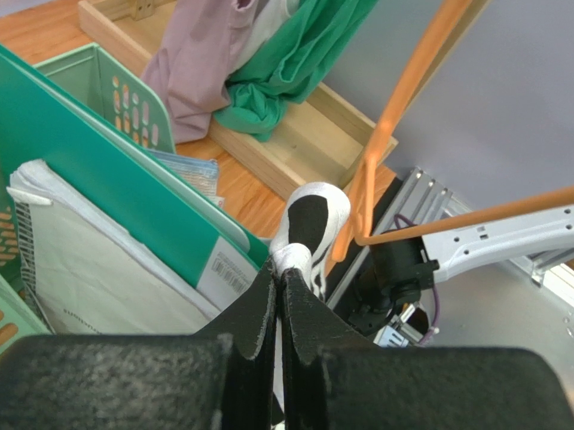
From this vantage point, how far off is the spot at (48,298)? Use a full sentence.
The range from the camera to the spot at (48,298) is 36.4 cm.
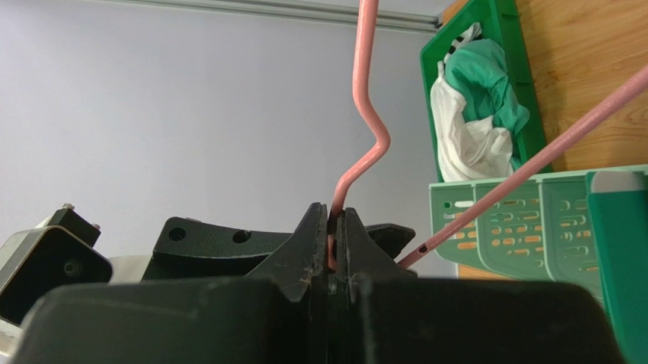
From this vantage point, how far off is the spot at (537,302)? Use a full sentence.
The range from the camera to the spot at (537,302) is 3.3 cm.
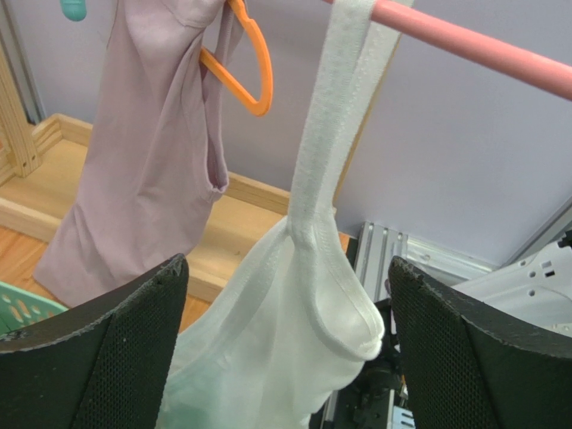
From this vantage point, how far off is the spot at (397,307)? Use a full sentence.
The range from the camera to the spot at (397,307) is 14.0 cm.
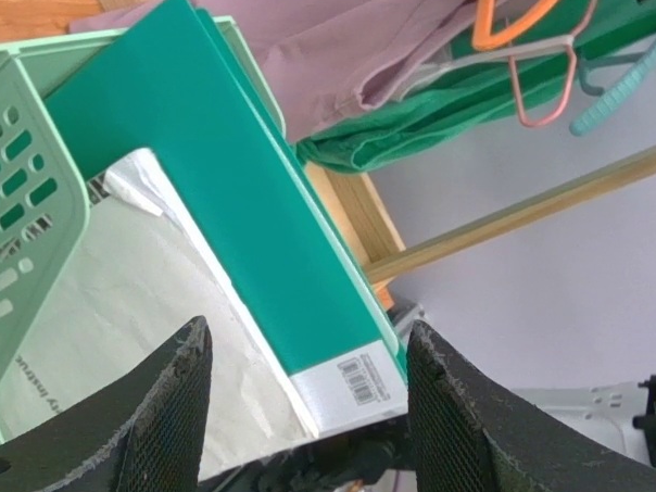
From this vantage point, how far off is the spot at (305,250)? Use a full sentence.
The range from the camera to the spot at (305,250) is 36.2 cm.
